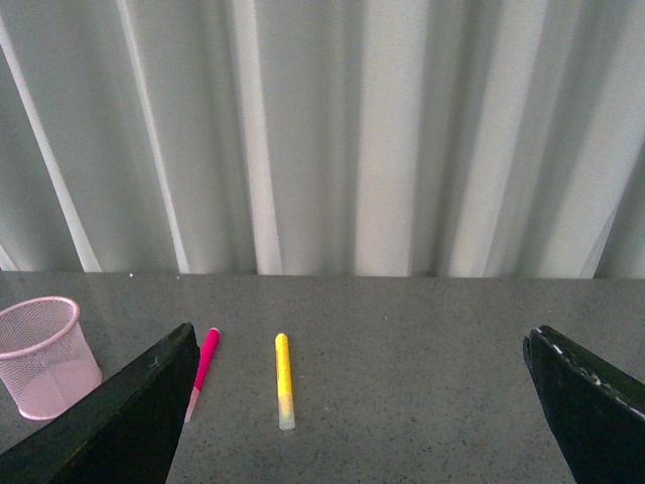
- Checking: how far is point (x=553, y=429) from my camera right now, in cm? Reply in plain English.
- From where the picture was taken, point (x=553, y=429) is about 8.9 cm away.
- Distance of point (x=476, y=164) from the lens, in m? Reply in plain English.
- In camera coordinates, point (x=476, y=164) has a depth of 0.567 m.
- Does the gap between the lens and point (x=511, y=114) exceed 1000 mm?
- no
